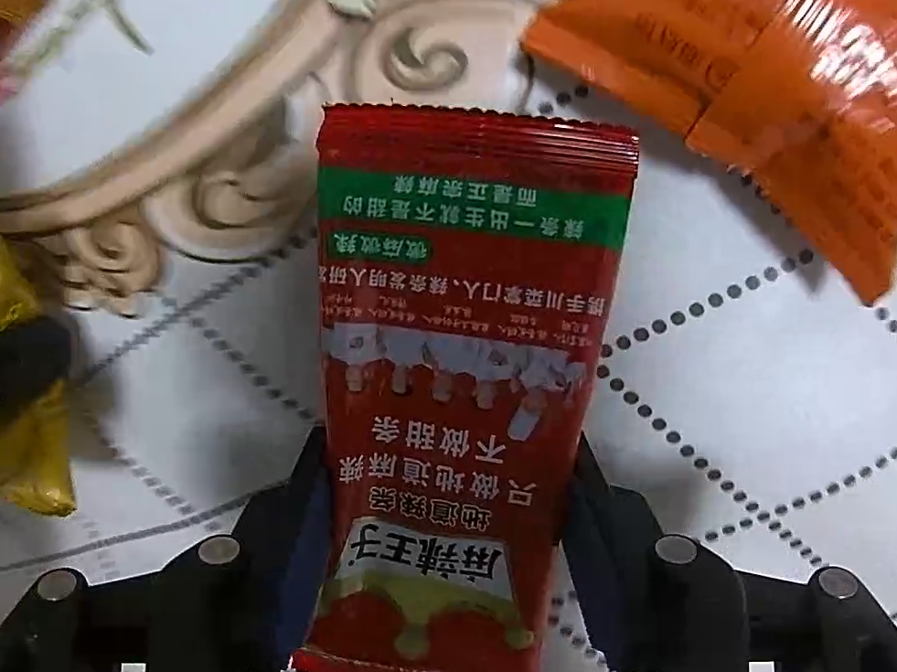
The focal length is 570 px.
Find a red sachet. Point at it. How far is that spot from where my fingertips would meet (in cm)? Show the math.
Where the fingertips would meet: at (451, 452), depth ≈ 12.9 cm
Red sachet: at (459, 400), depth ≈ 8.8 cm
Ahead = object depth - fingertip depth = 8.8 - 12.9 = -4.1 cm
Right of the fingertips ≈ 0.1 cm
Down from the fingertips ≈ -2.0 cm
Total distance = √(ahead² + right² + down²) = √((-4.1)² + 0.1² + (-2.0)²) = 4.6 cm
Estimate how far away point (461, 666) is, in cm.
9.3
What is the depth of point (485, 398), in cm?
8.7
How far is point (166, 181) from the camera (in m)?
0.137
